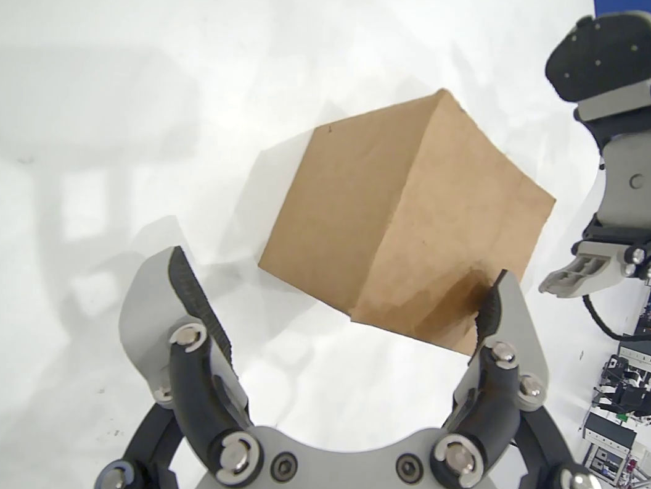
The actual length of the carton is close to 4.7 in.
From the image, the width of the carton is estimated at 3.1 in.
